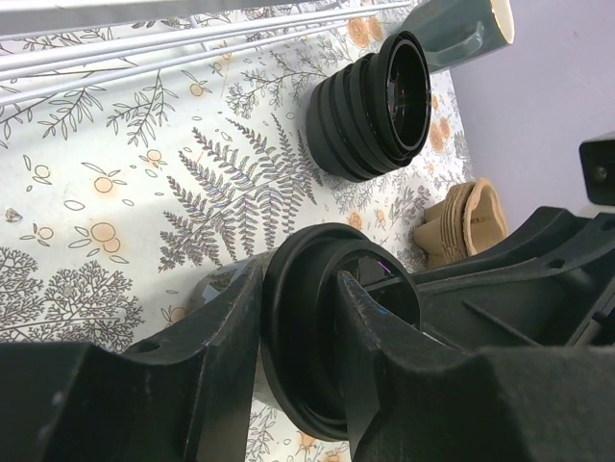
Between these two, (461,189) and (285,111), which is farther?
(461,189)

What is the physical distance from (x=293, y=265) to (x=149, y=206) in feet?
0.33

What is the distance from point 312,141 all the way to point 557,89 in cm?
44.1

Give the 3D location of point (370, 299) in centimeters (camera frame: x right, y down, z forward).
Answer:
(2.1, 1.9, 11.0)

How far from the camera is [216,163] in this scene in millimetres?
241

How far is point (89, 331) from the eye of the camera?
177 mm

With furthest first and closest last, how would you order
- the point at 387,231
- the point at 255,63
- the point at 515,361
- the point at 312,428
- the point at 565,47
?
the point at 565,47, the point at 387,231, the point at 255,63, the point at 312,428, the point at 515,361

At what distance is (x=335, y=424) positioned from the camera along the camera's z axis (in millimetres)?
142

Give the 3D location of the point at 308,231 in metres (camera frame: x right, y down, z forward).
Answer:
(0.004, -0.001, 0.158)

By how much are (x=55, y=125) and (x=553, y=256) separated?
253 mm

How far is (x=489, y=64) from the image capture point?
1.866 ft

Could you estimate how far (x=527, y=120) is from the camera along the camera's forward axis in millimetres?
557

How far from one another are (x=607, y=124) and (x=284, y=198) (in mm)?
493

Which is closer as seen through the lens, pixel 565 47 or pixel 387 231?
pixel 387 231

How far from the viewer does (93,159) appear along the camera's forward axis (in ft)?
0.62

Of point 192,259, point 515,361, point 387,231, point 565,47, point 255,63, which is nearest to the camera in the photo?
point 515,361

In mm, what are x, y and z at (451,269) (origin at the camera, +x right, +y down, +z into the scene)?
(84, 19, 208)

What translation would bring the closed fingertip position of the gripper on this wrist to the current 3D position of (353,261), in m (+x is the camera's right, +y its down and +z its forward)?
(0.024, -0.007, 0.011)

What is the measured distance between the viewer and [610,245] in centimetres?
17.4

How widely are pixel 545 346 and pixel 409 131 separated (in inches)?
7.37

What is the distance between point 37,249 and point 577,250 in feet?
0.83

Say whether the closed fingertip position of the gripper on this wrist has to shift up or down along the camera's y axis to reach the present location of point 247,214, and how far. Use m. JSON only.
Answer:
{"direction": "up", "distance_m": 0.032}

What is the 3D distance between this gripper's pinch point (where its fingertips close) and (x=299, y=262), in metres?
0.007

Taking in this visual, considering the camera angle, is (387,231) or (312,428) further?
(387,231)

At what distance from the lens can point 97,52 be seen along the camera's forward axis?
196mm

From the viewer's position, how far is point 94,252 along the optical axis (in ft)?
0.60

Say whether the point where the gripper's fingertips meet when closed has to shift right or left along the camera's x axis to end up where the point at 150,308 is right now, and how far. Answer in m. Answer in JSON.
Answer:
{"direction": "left", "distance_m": 0.078}
